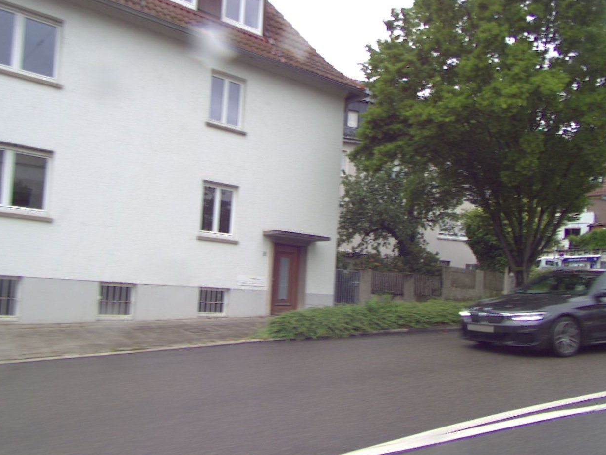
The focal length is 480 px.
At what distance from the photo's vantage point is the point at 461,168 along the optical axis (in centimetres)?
1853

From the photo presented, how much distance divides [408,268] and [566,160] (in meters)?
6.87

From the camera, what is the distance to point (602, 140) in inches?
580

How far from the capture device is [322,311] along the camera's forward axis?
11114 mm

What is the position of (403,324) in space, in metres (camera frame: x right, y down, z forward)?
(2.45, 2.31, 12.15)

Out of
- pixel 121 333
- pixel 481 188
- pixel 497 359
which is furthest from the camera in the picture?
pixel 481 188

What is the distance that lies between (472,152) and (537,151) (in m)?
2.60

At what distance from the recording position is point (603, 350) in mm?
8833

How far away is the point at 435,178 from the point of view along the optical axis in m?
18.4

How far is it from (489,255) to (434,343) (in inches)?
667

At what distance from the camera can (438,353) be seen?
26.8 feet

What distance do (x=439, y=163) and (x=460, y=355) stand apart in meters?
11.8

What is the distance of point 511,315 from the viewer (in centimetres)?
910

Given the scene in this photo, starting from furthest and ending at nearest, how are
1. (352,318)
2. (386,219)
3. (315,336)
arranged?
(386,219) > (352,318) > (315,336)

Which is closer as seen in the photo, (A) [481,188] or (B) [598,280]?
(B) [598,280]

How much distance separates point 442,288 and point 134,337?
576 inches

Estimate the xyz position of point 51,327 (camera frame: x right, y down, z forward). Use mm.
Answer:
(-5327, 2012, 9615)

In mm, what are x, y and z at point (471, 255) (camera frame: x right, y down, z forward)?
(10029, 1699, 30400)

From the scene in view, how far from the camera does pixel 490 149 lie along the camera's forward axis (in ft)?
54.4

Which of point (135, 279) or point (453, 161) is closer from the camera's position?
point (135, 279)

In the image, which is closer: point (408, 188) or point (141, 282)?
point (141, 282)

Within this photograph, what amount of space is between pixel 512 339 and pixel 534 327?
98cm

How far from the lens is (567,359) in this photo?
7.86 metres
